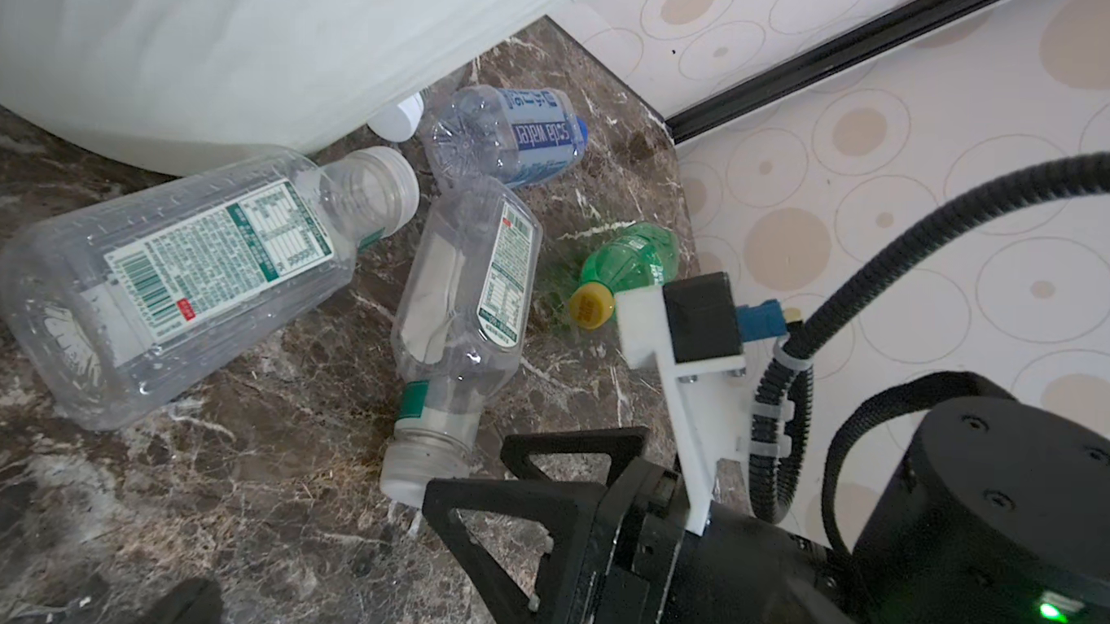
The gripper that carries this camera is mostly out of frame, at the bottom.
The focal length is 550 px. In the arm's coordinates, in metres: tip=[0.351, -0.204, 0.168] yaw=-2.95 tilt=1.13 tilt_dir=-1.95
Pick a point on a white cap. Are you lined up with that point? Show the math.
White cap: at (392, 130)
Going straight down, the gripper lands at: (140, 585)
Offset right in the image ≈ 0.079 m
Offset up in the image ≈ 0.218 m
Image right, in the arm's axes = (cos(yaw), sin(yaw)) = (cos(-2.95), sin(-2.95)) = (-0.982, -0.190)
Image up, in the arm's axes = (-sin(yaw), cos(yaw)) = (0.190, -0.982)
Move = offset right × image right + offset up × image up = 0.079 × (-0.982, -0.190) + 0.218 × (0.190, -0.982) = (-0.036, -0.229) m
Goal = tip + move = (0.351, -0.204) + (-0.036, -0.229) = (0.315, -0.433) m
Length of the move = √((-0.036)² + (-0.229)²) = 0.232 m
Lined up (within 0.02 m)? 0.232 ≥ 0.02, so no
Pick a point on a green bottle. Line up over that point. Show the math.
Green bottle: at (637, 259)
Going straight down, the gripper lands at: (140, 585)
Offset right in the image ≈ 0.294 m
Offset up in the image ≈ 0.206 m
Image right, in the arm's axes = (cos(yaw), sin(yaw)) = (cos(-2.95), sin(-2.95)) = (-0.982, -0.190)
Image up, in the arm's axes = (-sin(yaw), cos(yaw)) = (0.190, -0.982)
Move = offset right × image right + offset up × image up = 0.294 × (-0.982, -0.190) + 0.206 × (0.190, -0.982) = (-0.250, -0.258) m
Goal = tip + move = (0.351, -0.204) + (-0.250, -0.258) = (0.101, -0.462) m
Length of the move = √((-0.250)² + (-0.258)²) = 0.359 m
Lined up already (within 0.02 m)? 0.359 ≥ 0.02, so no
